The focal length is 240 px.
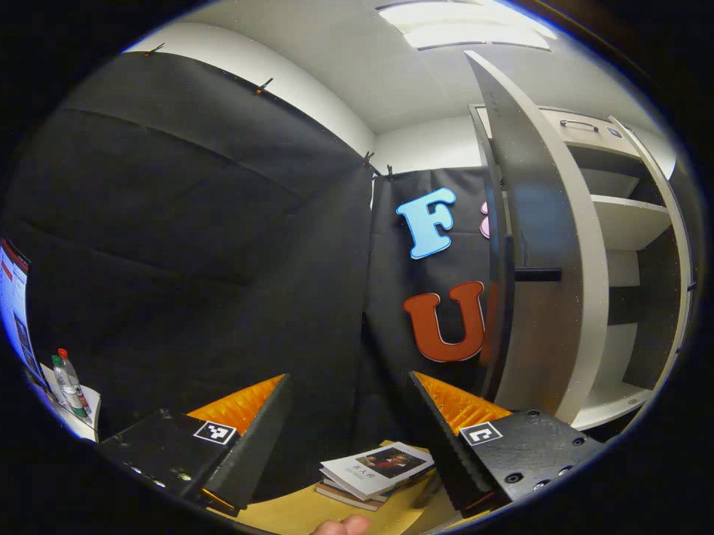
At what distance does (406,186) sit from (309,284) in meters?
0.76

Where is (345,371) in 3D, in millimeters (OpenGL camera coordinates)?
(-51, -508, -953)

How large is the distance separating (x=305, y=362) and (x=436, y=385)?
2.495ft

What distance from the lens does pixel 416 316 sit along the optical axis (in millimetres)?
986

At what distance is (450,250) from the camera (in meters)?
0.96

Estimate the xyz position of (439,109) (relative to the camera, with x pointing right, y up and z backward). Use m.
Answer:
(0.661, 1.448, -1.441)

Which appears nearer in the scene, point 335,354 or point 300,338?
point 300,338

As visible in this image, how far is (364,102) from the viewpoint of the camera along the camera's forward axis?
1.52 m

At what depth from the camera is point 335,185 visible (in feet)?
3.01

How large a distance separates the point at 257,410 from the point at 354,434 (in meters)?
1.19

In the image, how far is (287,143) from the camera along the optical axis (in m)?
0.68

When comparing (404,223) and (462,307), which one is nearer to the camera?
(462,307)

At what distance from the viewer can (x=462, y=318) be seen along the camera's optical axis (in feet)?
2.80

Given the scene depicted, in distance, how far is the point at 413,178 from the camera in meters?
1.14

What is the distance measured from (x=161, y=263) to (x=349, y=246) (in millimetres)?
731

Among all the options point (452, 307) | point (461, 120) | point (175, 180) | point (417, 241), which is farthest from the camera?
point (461, 120)

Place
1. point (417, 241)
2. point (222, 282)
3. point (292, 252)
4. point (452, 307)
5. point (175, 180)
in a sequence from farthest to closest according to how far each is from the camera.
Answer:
point (417, 241), point (452, 307), point (292, 252), point (222, 282), point (175, 180)

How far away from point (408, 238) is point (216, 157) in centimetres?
87.0

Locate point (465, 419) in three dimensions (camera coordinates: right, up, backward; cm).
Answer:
(4.9, -7.8, -8.0)

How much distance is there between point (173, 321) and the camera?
0.45m

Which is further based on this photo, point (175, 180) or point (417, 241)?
point (417, 241)

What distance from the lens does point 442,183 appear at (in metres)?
1.03

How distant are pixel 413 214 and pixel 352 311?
1.905 feet
